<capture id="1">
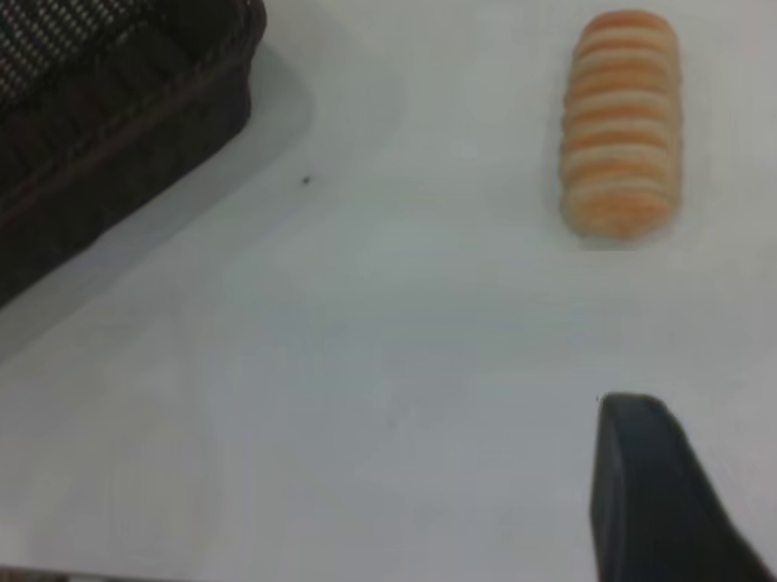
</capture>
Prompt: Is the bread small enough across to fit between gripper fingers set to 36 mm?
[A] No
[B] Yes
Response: [A]

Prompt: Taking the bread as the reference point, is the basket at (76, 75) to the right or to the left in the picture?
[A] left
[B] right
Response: [A]

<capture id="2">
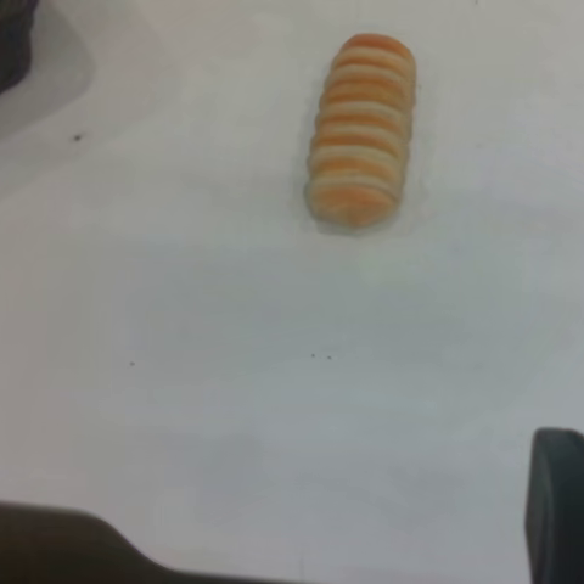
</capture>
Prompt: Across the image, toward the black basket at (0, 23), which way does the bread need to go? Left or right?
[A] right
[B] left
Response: [B]

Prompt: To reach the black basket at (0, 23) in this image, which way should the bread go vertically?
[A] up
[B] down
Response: [A]

